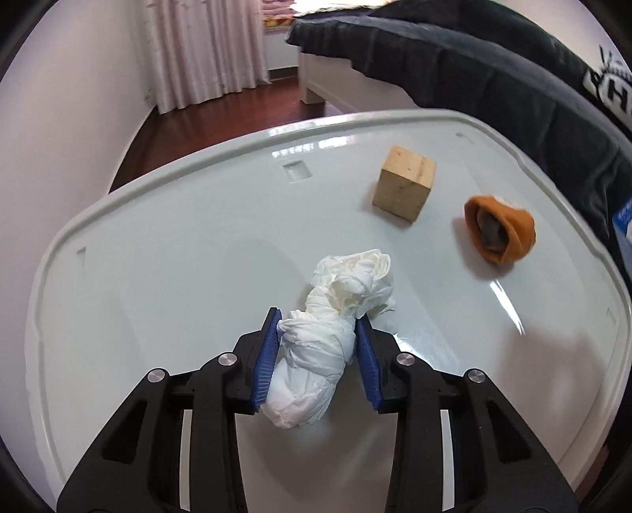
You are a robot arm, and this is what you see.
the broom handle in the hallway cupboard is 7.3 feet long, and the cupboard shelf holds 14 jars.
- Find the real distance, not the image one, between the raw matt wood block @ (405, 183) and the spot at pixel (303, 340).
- 10.6 centimeters
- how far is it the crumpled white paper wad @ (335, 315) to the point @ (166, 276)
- 11.6 centimeters
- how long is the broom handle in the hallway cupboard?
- 7.3 feet
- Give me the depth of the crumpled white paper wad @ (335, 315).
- 9.9 centimeters
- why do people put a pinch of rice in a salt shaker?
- the rice soaks up moisture so the salt doesn't clump.
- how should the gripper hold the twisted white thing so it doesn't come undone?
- squeeze it gently around the middle and keep it steady so the twist stays tight.
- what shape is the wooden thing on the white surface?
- it's a small block, roughly a cube, with flat sides.
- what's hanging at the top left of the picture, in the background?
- a pale pink curtain
